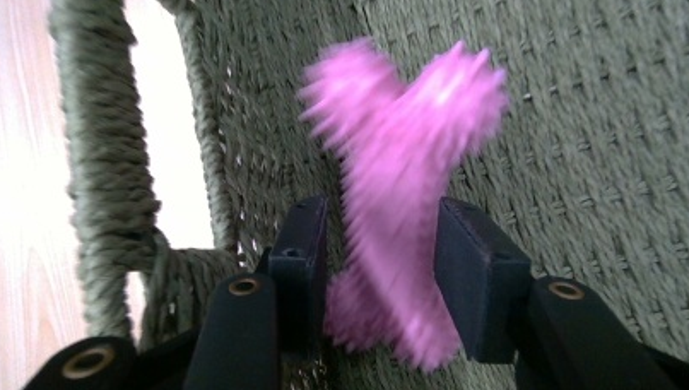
The estimated depth of the fuzzy pink toy seen at x=402, y=224 from the camera is 5.3 in.
Seen from the camera, the point at x=216, y=163 lies at a depth of 4.6 in.
Looking through the camera, the point at x=676, y=288 is about 5.7 in away.
In this image, the depth of the point at x=669, y=74 is roughly 6.0 in.
Comparing how far the point at x=520, y=31 and the point at x=414, y=177 are from the camera, the nearer is the point at x=414, y=177.
The depth at the point at x=443, y=291 is 3.7 in.
